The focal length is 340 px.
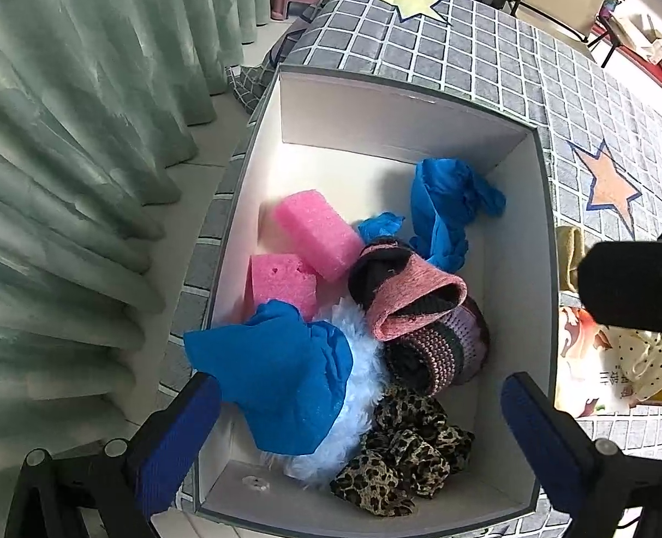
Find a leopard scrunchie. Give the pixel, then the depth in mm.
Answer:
(401, 447), 188 mm

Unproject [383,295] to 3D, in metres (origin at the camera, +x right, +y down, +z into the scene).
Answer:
(0.031, 0.016, 0.195)

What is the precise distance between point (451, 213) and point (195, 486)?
0.873ft

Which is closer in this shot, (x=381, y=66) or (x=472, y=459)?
(x=472, y=459)

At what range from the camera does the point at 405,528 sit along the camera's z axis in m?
0.14

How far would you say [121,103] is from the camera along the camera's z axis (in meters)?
0.49

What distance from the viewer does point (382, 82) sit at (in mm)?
205

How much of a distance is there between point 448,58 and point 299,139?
233 mm

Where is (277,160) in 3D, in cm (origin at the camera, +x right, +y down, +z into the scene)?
(-4.7, -9.4, 27.9)

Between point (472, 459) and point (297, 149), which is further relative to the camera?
point (297, 149)

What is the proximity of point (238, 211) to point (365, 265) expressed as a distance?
8.6cm

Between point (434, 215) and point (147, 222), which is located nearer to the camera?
point (434, 215)

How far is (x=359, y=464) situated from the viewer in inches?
7.24

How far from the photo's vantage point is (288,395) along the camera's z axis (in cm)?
15.8

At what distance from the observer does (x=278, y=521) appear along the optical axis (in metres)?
0.14

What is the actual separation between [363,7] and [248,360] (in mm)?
451

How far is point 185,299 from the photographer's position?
249mm

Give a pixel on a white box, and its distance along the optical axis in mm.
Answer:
(397, 121), 241 mm

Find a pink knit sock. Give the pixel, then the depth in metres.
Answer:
(413, 290), 0.188 metres

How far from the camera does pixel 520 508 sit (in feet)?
0.46
